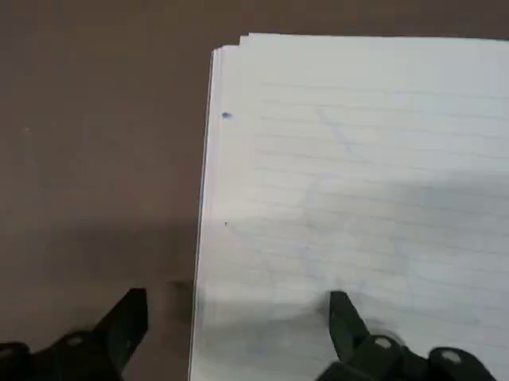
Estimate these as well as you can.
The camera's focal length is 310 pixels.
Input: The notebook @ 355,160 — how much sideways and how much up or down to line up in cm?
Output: 5.4 centimeters right, 6.8 centimeters up
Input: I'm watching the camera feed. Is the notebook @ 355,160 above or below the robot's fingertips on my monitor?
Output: above
